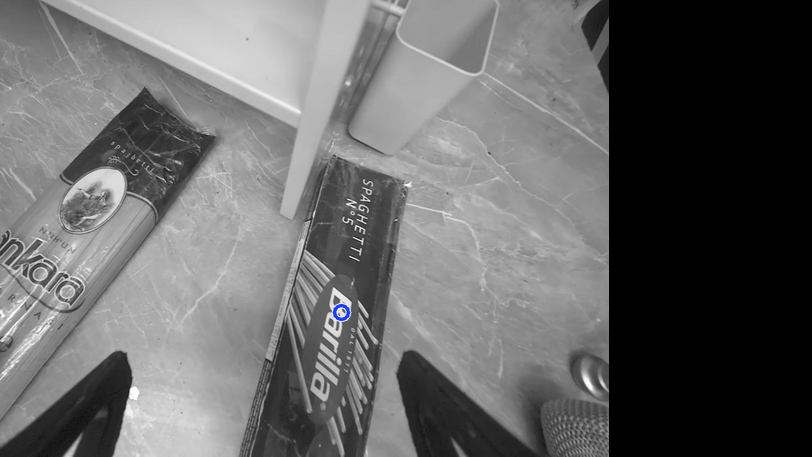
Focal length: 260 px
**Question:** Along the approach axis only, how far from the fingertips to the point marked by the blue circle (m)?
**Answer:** 0.066 m.

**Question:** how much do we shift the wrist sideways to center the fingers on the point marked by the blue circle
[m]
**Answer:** Right: 0.050 m.

